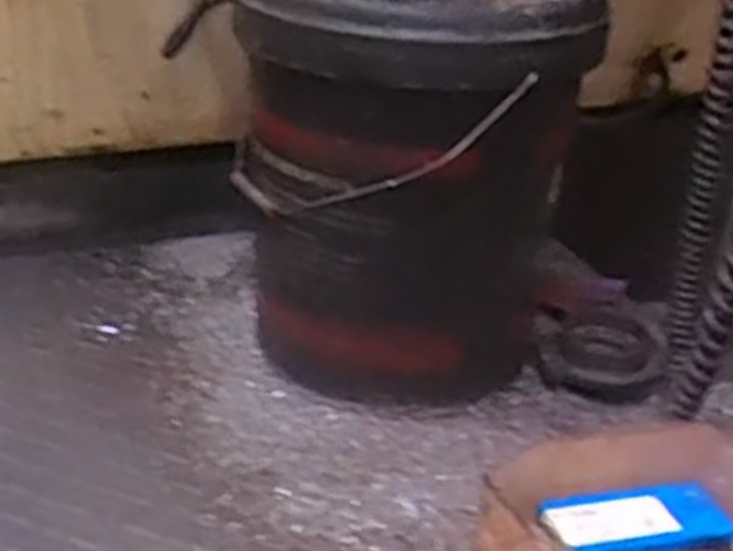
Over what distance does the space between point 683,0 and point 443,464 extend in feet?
2.295

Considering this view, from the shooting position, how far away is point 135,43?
111.1 centimetres

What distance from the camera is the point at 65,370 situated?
0.992m

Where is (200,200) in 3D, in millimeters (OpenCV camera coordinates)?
(-199, -90, 1279)

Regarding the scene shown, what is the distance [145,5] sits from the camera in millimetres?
1085

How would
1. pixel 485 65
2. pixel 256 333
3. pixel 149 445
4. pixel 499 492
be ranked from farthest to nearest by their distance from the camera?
1. pixel 256 333
2. pixel 149 445
3. pixel 485 65
4. pixel 499 492

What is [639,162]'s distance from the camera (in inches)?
59.01

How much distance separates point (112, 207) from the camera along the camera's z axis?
4.113ft

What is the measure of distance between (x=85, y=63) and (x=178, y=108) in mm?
114

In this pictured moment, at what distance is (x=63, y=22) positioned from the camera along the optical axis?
3.523 ft

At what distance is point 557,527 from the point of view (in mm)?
771

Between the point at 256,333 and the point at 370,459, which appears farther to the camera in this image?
the point at 256,333

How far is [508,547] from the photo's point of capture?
0.715 meters

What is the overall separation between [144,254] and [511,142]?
1.696 feet

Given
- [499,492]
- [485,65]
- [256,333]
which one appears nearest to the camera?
[499,492]

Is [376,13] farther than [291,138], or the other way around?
[291,138]

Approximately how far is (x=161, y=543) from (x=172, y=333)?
0.309 meters

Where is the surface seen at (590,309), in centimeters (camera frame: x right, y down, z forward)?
(23.8, 3.6, 115.6)

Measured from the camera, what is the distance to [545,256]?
121.7 cm

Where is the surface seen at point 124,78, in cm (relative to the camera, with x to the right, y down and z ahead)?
(-25.8, -21.0, 113.5)

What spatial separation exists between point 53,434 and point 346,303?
27.3cm

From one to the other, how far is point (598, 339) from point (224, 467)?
1.251 ft

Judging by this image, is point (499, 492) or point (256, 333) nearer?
point (499, 492)
